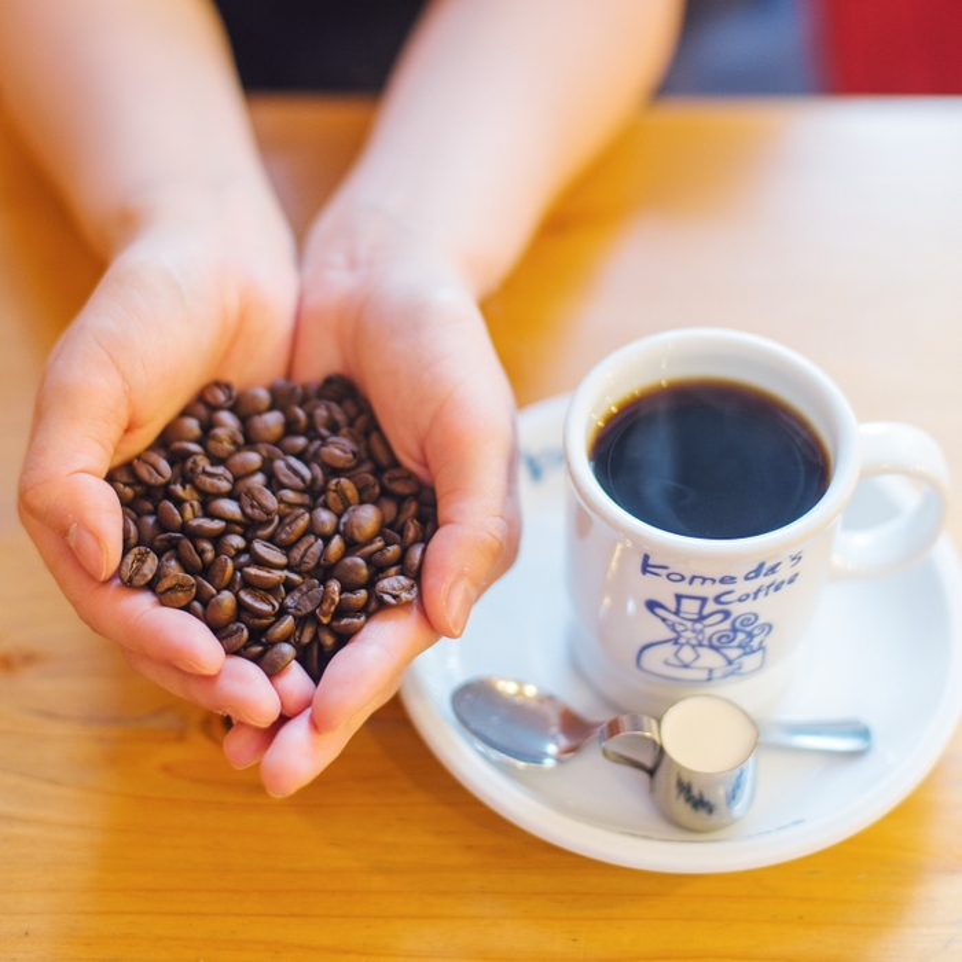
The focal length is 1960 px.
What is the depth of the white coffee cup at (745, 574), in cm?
55.7
